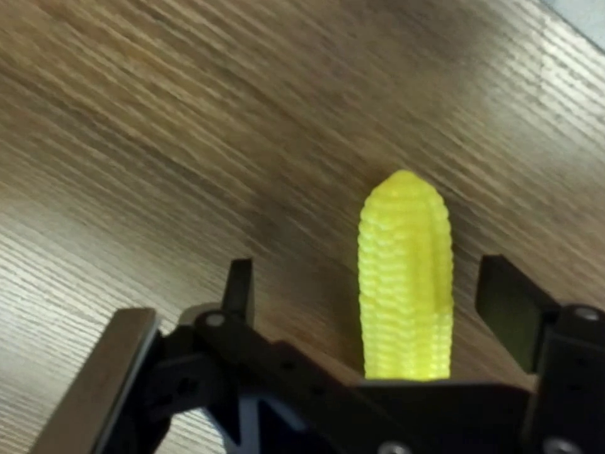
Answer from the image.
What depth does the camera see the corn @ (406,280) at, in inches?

5.7 inches.

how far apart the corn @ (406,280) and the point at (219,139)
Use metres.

0.078 metres.

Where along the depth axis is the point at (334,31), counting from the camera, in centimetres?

14.5 centimetres.

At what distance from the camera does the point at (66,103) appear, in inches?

6.1 inches.

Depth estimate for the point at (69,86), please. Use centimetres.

15.2 centimetres.

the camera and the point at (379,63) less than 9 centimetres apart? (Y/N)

N.

